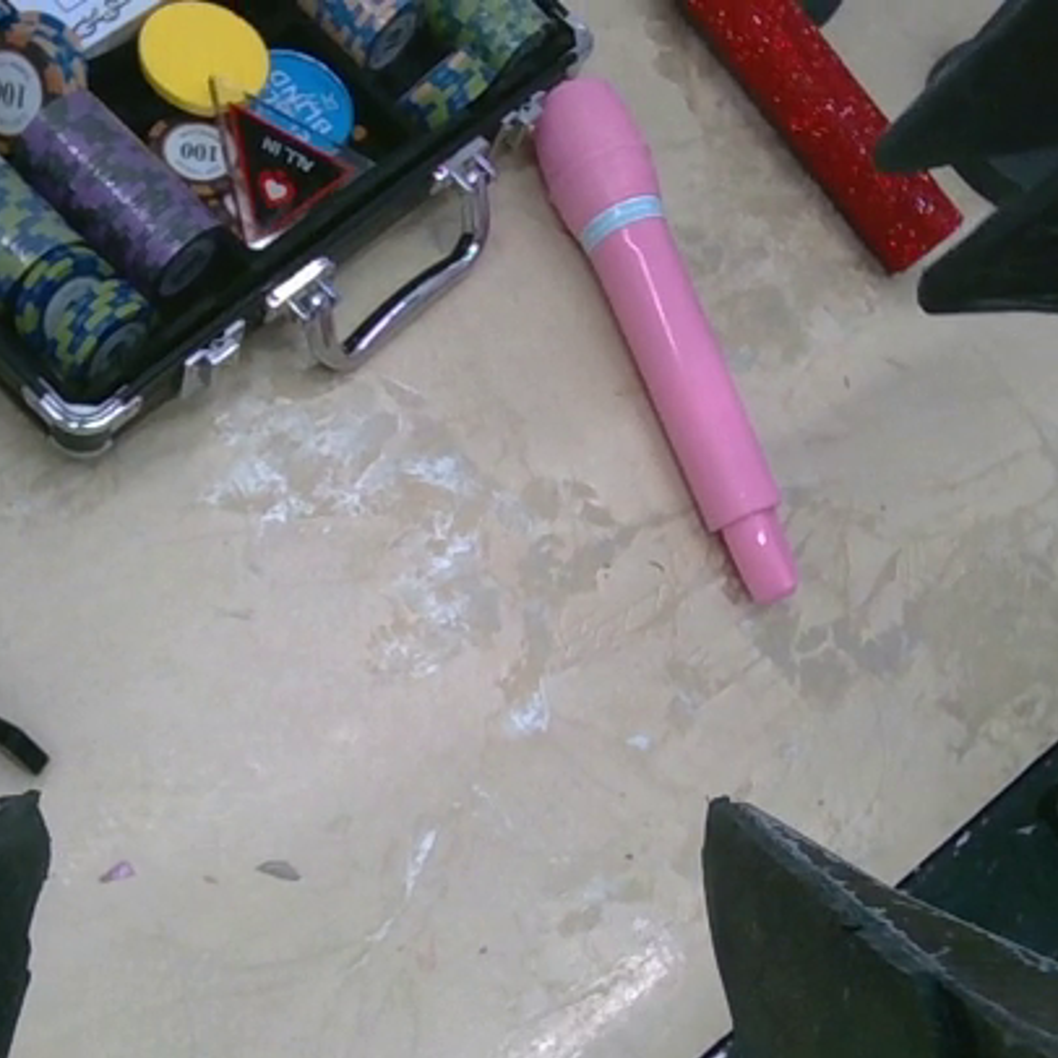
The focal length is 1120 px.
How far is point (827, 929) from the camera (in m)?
0.10
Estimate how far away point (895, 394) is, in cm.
53.9
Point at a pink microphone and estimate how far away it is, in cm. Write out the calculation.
Location: (598, 168)
Opposite edges: (565, 83), (763, 602)
Apparent span = √((763 − 565)² + (602 − 83)²) = 555 px
Actual span ≈ 23.3 cm
Depth = focal length × actual span / apparent span = 1120 × 23.3 / 555 = 47.0 cm
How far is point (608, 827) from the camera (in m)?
0.42
